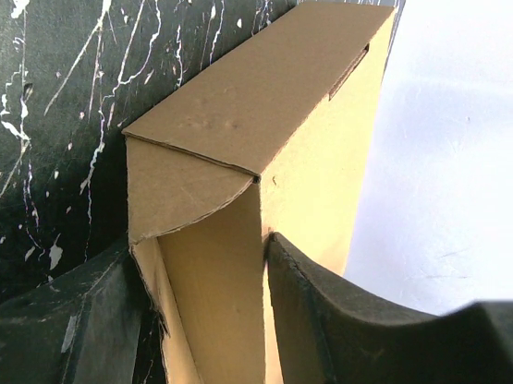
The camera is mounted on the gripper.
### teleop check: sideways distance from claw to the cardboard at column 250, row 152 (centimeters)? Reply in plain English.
The left/right displacement of the cardboard at column 250, row 152 relative to the tool tip is 1.5 cm right.

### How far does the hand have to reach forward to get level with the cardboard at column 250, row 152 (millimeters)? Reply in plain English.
Projected onto the approach axis, the distance from the fingertips to the cardboard at column 250, row 152 comes to 6 mm.

